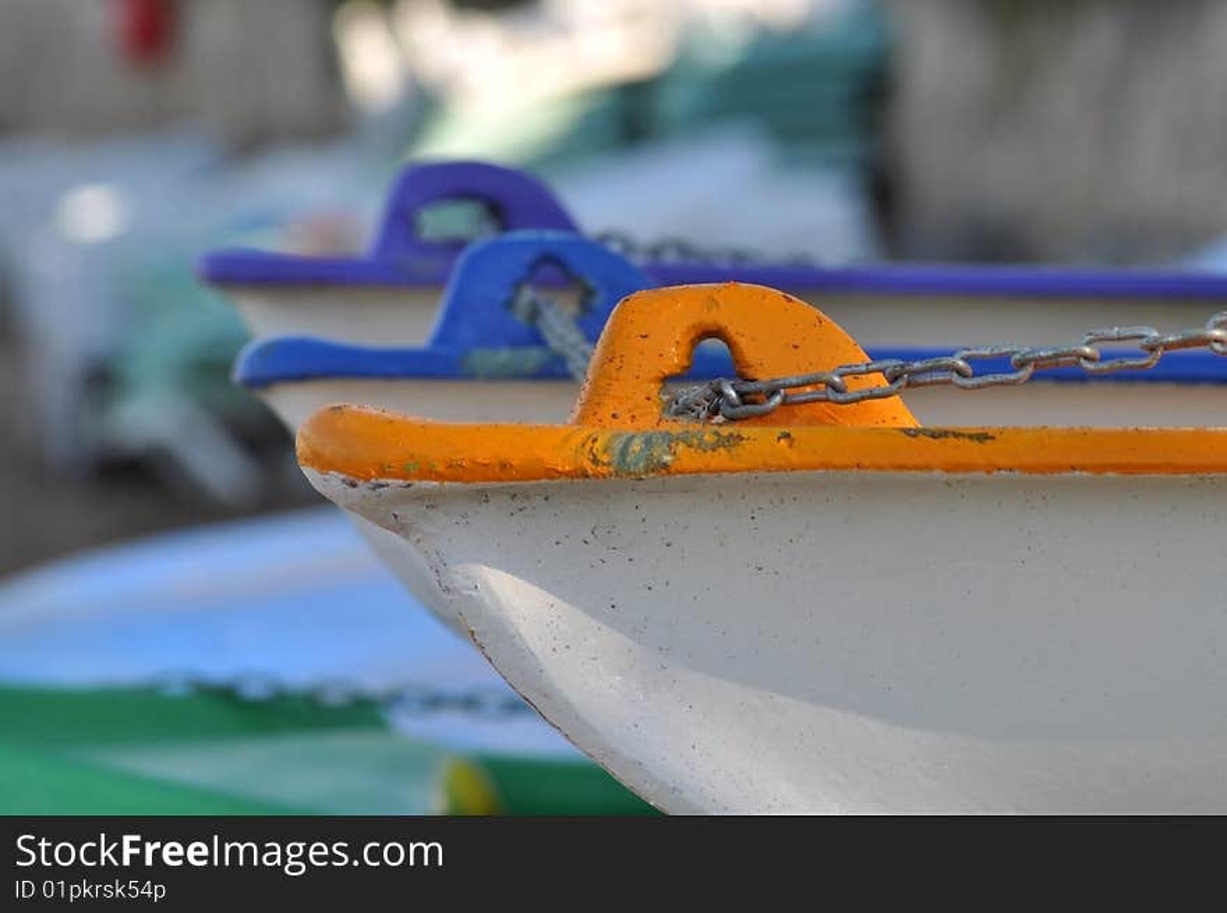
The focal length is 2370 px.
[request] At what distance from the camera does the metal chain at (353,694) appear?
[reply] about 278.6 centimeters
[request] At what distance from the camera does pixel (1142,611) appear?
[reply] about 164.4 centimeters
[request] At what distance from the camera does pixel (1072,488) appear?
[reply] about 160.7 centimeters
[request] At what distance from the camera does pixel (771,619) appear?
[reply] about 163.2 centimeters
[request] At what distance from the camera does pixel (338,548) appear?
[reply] about 327.5 centimeters
